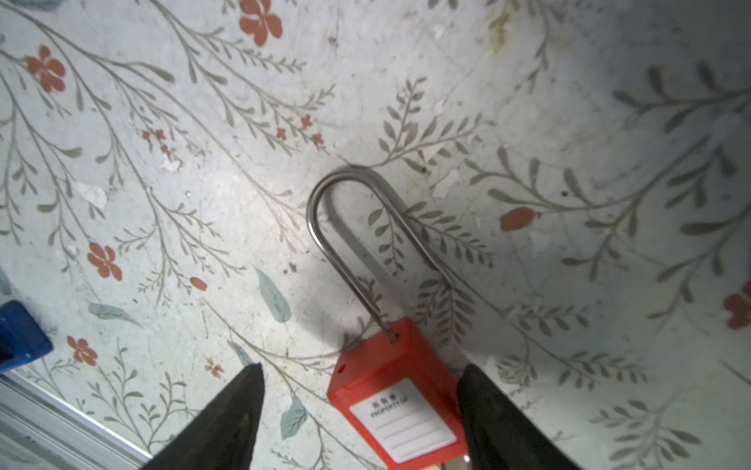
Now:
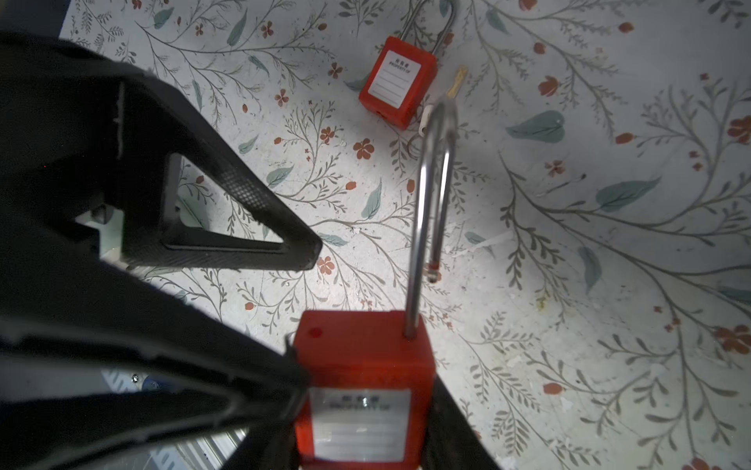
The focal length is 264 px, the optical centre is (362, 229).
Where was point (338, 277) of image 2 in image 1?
[82, 93]
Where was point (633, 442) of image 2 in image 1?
[648, 277]
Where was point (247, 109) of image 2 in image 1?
out of view
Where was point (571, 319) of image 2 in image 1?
[562, 56]
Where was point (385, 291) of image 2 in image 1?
[180, 98]
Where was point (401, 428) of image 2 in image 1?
moved
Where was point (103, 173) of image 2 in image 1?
out of view
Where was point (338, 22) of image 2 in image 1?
out of view
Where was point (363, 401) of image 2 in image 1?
moved
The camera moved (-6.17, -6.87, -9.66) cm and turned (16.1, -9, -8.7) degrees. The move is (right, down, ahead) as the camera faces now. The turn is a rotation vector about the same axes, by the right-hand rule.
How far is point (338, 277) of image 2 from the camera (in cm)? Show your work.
In image 1: (82, 93)
Lens distortion: small, but non-square pixels can throw off triangulation
Depth ≈ 22.2 cm
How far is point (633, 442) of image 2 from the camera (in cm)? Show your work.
In image 1: (648, 277)
Lens distortion: small, but non-square pixels can throw off triangulation
Depth ≈ 15.9 cm
